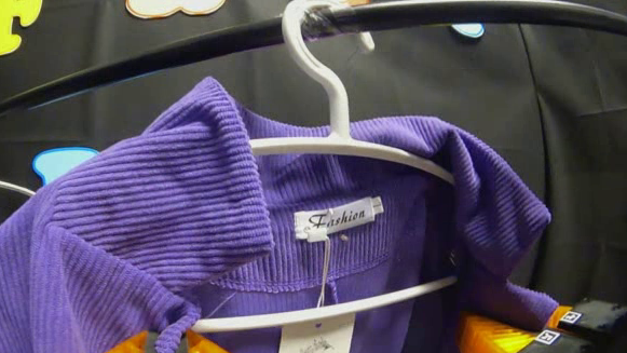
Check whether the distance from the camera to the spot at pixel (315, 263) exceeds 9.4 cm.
Yes.
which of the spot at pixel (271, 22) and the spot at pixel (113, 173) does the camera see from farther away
The spot at pixel (271, 22) is further.
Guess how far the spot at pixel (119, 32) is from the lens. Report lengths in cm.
The depth is 60.9 cm.
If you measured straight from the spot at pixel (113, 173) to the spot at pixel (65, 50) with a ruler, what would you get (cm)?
Roughly 71.9 cm.
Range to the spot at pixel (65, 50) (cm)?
It's roughly 56.9 cm from the lens.
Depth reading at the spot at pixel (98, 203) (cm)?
Around 10.8 cm.
